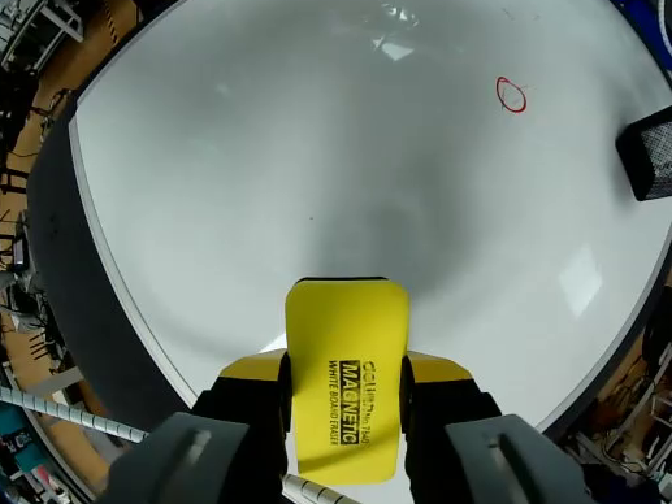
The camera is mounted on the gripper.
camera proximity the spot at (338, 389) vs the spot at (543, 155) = spot at (338, 389)
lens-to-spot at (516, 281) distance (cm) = 16.1
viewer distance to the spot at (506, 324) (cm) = 16.3
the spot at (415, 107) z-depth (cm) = 16.2
